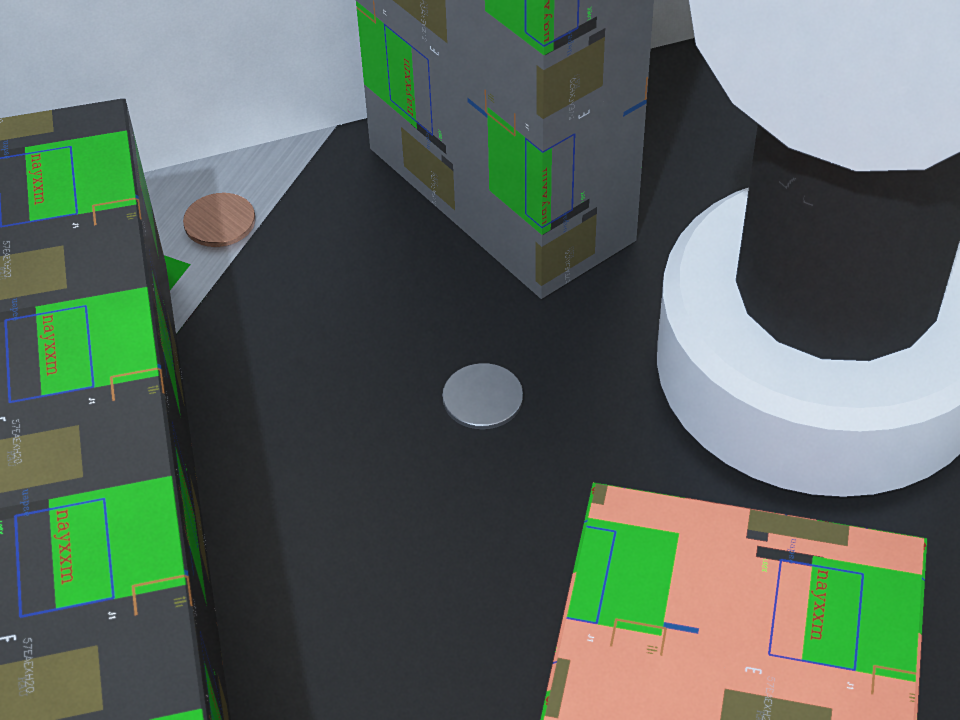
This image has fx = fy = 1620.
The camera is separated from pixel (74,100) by 47 cm.
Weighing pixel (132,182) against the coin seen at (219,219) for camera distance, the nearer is pixel (132,182).
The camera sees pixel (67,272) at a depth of 39 cm.
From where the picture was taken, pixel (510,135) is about 43 cm away.
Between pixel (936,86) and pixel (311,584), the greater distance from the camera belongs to pixel (311,584).
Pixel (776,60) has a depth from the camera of 33 cm.
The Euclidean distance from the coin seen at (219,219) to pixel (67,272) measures 10 cm.
